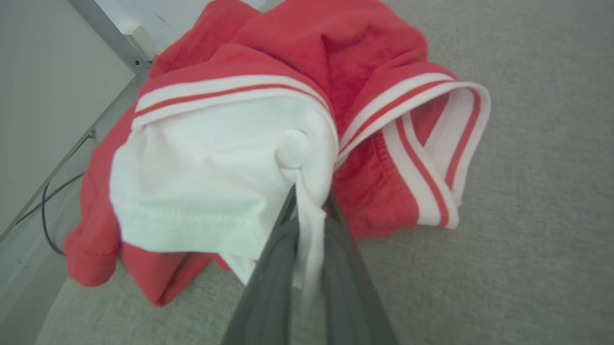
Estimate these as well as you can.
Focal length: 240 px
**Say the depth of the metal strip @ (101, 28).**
About 507 millimeters.

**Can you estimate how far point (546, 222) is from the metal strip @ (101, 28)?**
About 810 millimeters.

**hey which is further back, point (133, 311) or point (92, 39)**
Point (92, 39).

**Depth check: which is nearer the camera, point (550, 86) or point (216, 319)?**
Point (216, 319).

